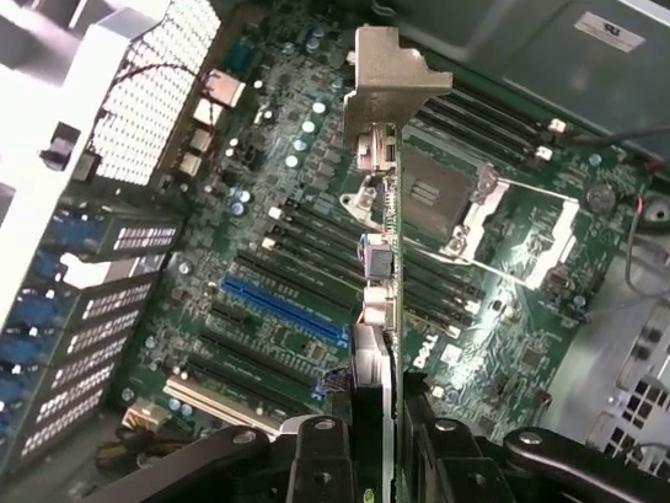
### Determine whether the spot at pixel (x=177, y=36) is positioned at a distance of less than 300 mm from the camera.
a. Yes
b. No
a.

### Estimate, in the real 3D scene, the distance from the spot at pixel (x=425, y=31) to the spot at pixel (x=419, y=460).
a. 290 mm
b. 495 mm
a.

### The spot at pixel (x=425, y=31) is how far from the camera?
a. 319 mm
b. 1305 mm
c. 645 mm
a.

